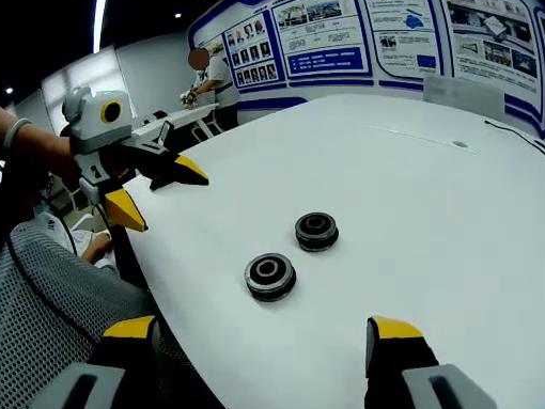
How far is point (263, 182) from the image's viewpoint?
0.37 metres

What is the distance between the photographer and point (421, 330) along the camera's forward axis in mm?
123

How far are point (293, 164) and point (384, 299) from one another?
29.0 centimetres

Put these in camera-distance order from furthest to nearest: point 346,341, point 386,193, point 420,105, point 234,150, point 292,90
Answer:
point 292,90 → point 420,105 → point 234,150 → point 386,193 → point 346,341

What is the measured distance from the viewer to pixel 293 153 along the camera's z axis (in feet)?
1.48

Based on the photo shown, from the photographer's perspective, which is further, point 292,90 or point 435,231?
point 292,90

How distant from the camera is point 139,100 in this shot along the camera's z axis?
11.288 ft

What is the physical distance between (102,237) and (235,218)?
58.6 centimetres

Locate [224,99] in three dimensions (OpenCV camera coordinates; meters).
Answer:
(-0.506, -1.149, 2.254)

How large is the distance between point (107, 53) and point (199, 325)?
16.405 feet

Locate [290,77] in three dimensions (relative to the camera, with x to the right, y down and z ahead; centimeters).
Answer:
(24.6, -168.2, 265.9)

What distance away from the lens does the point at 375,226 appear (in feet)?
0.76

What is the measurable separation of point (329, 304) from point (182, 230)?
0.22m

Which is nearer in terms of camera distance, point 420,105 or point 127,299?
point 127,299

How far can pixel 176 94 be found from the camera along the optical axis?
380.8 centimetres

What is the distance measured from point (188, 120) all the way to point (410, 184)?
2.05m

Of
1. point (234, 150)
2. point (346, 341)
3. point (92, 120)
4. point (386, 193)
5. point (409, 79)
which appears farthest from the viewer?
point (409, 79)

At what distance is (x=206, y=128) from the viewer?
6.775 ft

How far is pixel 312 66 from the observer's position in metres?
2.33

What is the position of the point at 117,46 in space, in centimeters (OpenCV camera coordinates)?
(-292.4, -312.0, 277.5)

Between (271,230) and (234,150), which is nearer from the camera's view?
(271,230)

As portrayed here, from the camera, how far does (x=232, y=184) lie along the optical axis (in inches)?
15.08

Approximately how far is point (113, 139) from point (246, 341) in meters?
0.25
